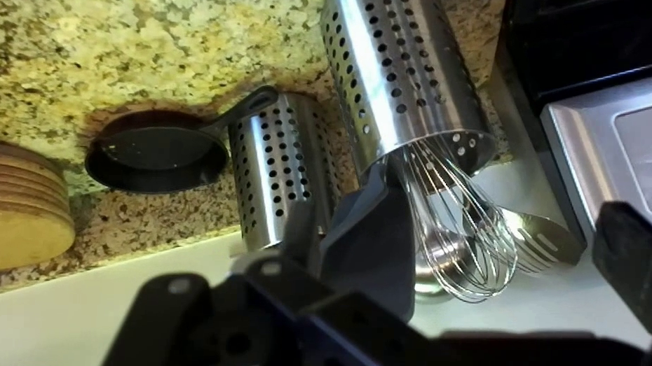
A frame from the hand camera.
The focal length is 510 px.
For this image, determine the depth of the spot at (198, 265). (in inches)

~26.5 inches

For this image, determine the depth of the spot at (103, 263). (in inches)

~27.0 inches

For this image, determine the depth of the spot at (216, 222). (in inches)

~26.4 inches

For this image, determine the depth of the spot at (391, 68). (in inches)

~16.0 inches

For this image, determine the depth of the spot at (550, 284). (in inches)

~22.8 inches

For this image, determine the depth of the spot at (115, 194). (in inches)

~27.9 inches

